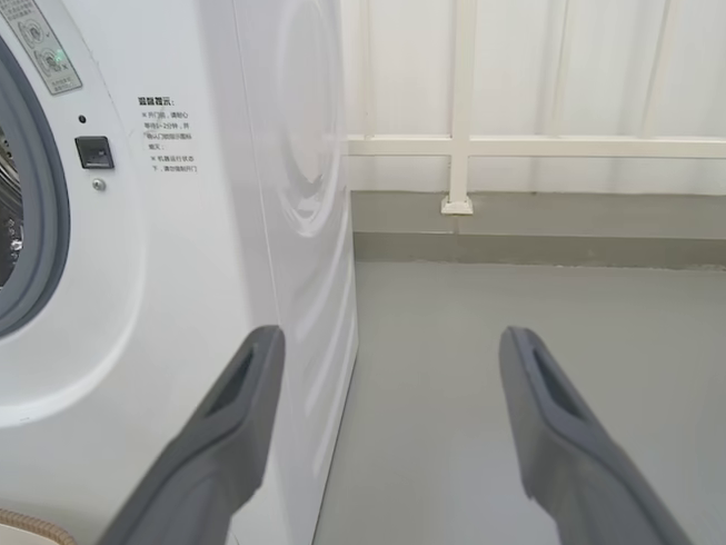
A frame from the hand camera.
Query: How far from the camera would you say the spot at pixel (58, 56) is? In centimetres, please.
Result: The depth is 32.5 centimetres.
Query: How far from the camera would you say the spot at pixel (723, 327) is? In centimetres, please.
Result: The depth is 92.5 centimetres.
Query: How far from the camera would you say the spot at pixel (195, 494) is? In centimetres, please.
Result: The depth is 6.9 centimetres.
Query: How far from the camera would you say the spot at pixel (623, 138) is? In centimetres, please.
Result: The depth is 109.5 centimetres.
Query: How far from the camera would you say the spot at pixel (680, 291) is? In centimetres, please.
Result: The depth is 104.1 centimetres.
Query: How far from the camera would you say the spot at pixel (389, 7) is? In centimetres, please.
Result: The depth is 108.7 centimetres.
